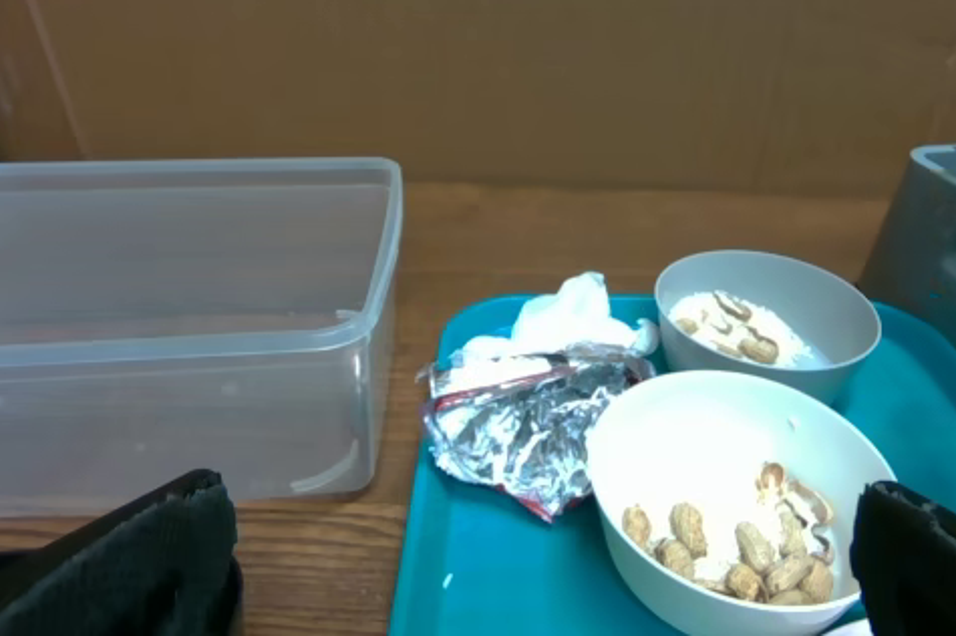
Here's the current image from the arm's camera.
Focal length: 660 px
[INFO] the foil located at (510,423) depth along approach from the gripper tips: 172 millimeters
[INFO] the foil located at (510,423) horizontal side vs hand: left
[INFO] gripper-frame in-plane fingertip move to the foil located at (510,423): 16 millimeters left, 123 millimeters down
